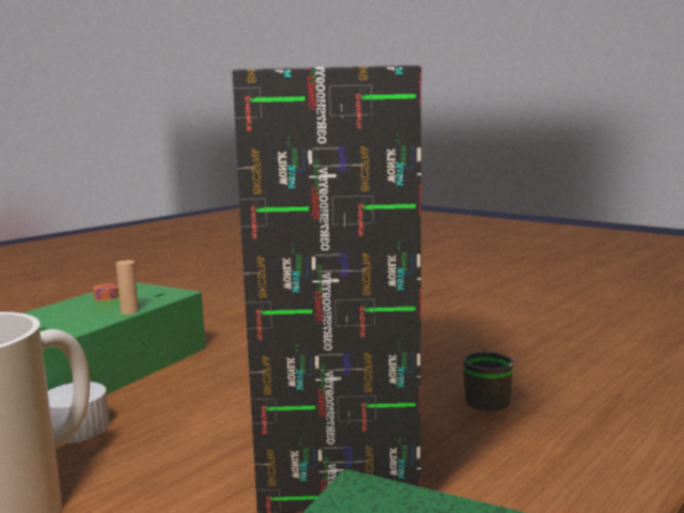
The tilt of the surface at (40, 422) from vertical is 0 deg.
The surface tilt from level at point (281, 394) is 90 deg.
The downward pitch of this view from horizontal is 12 deg.
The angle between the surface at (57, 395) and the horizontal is 0 deg.
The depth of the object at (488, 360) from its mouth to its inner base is 2.5 centimetres.
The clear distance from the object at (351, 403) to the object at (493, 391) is 4.9 centimetres.
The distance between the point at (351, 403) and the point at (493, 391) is 16.3 centimetres.
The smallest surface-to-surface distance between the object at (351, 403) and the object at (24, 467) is 10.8 centimetres.
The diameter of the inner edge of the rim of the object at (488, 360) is 3.2 centimetres.
